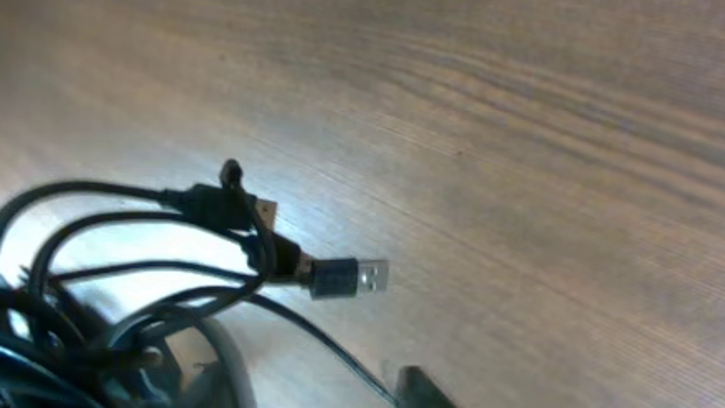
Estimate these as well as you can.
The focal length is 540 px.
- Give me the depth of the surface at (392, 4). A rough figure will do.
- around 14in
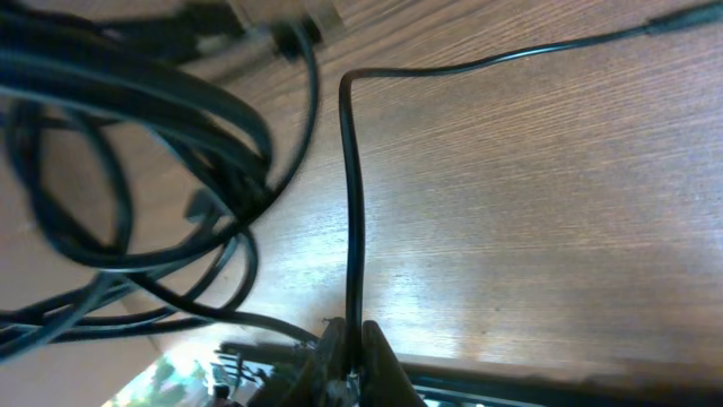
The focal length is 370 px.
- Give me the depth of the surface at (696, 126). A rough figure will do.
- around 8in
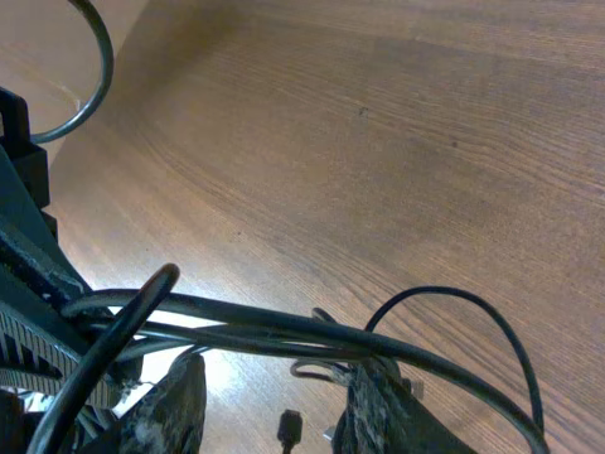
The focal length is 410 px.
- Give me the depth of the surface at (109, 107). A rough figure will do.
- around 32in
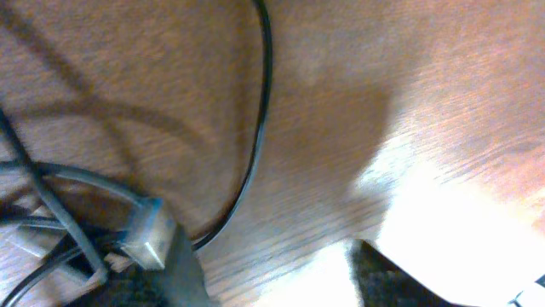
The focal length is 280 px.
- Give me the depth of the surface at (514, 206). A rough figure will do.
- around 12in
